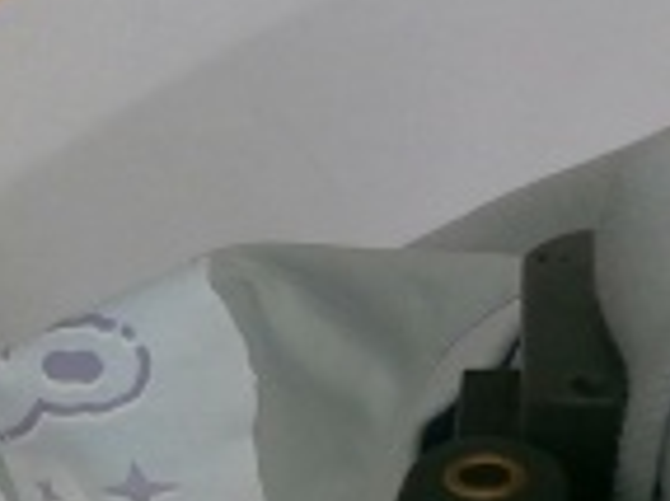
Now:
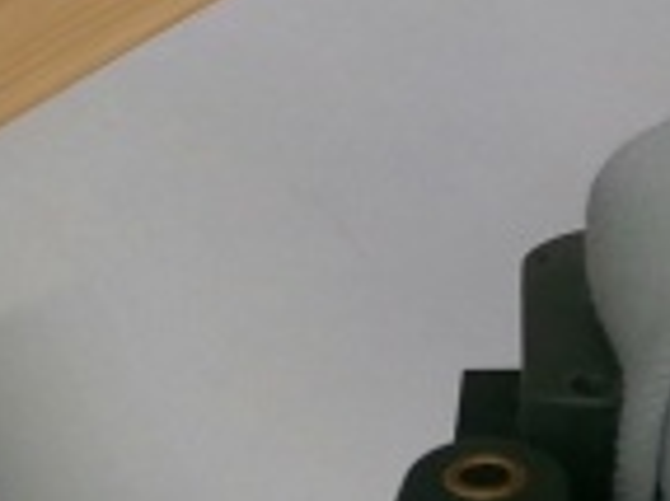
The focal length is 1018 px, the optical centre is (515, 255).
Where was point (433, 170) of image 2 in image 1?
[412, 98]
